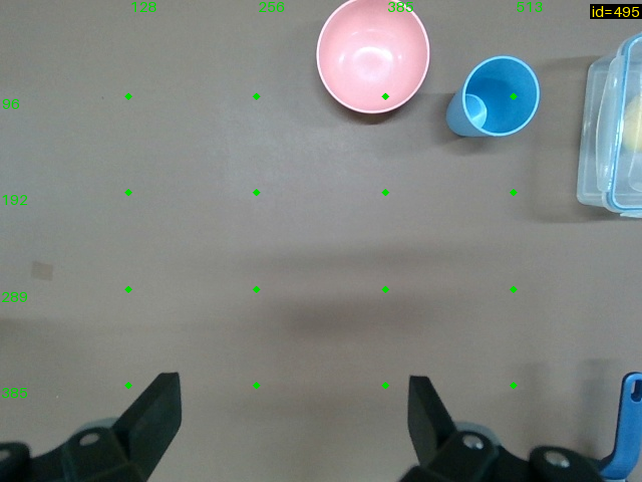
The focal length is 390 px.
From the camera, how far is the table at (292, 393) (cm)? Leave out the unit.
57.4

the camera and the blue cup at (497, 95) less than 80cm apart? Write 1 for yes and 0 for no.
1

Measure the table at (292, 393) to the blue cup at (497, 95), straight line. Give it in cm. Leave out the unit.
49.4

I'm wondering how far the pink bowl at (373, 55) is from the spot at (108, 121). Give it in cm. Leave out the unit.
36.9

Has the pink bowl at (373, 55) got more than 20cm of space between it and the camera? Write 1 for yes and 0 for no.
1

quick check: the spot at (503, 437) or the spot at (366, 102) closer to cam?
spot at (366, 102)

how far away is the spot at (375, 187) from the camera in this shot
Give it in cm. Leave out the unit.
53.6

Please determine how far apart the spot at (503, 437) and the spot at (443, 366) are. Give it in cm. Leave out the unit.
14.7

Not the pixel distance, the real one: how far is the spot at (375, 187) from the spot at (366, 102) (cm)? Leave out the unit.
11.1

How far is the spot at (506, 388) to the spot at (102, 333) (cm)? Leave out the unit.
60.0

